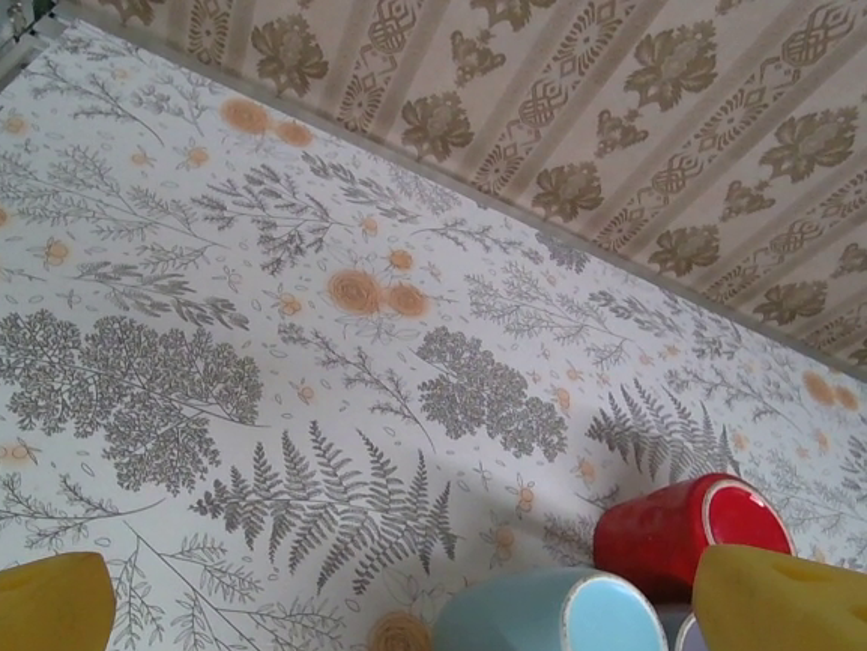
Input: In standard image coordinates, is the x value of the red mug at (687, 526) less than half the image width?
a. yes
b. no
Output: b
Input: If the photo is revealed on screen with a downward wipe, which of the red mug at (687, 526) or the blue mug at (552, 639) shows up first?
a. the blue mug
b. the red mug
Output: b
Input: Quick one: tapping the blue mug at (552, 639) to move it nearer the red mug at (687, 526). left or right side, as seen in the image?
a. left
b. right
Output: a
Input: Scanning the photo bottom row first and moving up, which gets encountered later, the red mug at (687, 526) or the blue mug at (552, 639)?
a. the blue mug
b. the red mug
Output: b
